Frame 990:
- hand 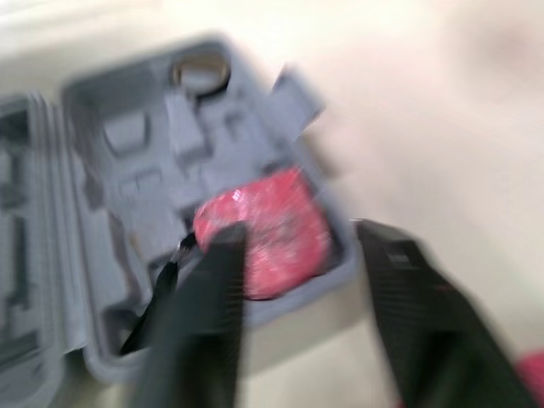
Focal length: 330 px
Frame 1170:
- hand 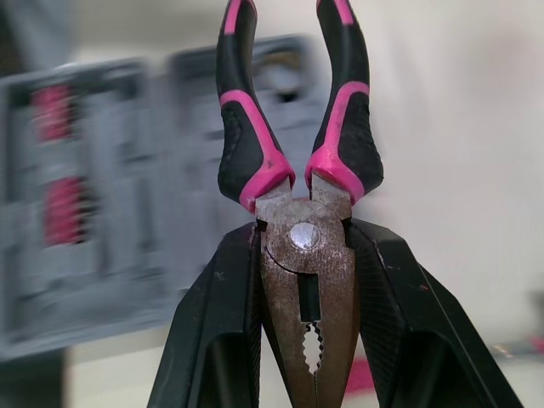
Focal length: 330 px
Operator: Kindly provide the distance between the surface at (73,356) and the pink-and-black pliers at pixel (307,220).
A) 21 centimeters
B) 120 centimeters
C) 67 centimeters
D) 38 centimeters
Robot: A
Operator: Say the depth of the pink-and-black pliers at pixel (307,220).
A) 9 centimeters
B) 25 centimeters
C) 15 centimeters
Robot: A
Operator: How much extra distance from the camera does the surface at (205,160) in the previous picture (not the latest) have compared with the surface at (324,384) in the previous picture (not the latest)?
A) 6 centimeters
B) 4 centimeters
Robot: A
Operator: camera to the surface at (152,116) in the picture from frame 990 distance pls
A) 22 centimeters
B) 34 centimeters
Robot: A
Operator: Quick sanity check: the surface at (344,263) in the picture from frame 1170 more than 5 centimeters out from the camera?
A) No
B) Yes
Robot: B
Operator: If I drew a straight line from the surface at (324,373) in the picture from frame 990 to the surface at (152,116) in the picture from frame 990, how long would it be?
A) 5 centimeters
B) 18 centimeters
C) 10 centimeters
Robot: B
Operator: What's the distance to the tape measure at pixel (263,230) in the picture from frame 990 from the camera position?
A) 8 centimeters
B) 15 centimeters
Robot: B
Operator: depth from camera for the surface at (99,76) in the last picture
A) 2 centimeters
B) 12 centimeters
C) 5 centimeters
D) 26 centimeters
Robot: D
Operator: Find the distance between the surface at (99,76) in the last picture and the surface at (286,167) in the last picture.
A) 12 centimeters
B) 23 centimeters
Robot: B
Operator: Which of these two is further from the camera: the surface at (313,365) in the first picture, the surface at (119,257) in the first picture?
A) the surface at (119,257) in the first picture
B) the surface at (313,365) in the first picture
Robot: A
